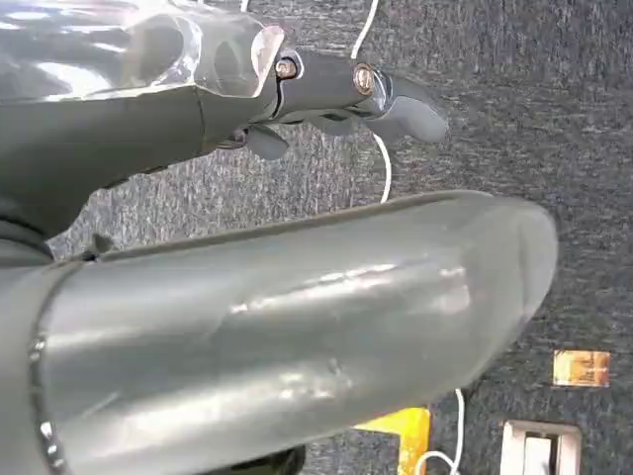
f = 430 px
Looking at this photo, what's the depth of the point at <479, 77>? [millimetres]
671
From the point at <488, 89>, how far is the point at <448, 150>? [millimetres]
118
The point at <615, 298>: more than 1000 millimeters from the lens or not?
No.
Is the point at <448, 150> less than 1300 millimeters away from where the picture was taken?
Yes.
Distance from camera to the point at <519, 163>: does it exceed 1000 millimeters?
No.
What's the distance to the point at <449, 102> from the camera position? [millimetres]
677
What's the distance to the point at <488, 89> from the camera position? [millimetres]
668
